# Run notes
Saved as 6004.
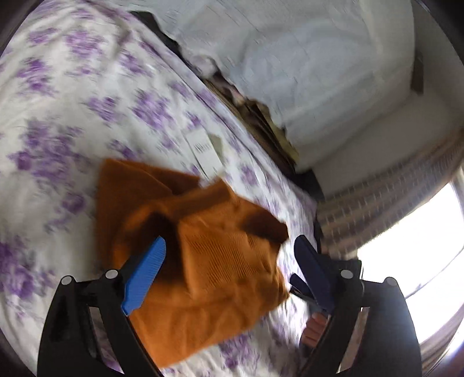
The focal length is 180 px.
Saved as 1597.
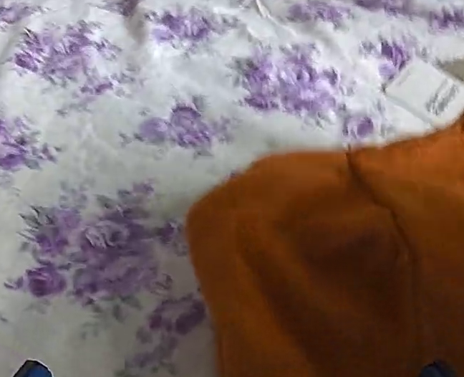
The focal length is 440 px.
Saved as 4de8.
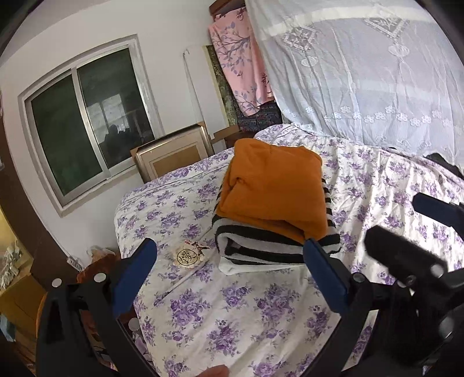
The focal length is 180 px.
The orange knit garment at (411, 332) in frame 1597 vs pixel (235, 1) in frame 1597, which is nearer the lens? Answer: The orange knit garment at (411, 332) in frame 1597
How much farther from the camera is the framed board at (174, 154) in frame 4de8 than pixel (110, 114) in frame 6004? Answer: 124.3 centimetres
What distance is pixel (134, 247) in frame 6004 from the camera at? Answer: 12.3 centimetres
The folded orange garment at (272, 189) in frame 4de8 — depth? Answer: 23.0 centimetres
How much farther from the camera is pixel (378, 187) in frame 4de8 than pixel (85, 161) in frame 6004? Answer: 25.9 centimetres
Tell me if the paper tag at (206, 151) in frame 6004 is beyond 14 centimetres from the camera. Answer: Yes
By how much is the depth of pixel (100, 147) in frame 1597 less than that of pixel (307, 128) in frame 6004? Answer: 40.9 centimetres
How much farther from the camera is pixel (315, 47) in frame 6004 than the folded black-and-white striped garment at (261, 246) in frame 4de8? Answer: 13.2 centimetres
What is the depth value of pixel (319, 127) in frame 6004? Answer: 65.3 centimetres
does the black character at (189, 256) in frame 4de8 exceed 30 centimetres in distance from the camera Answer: Yes
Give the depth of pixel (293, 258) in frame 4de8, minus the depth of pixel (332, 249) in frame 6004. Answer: -47.5 centimetres
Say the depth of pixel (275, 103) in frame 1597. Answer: 26.8 centimetres
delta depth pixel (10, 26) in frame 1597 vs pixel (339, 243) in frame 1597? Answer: 16.5 centimetres
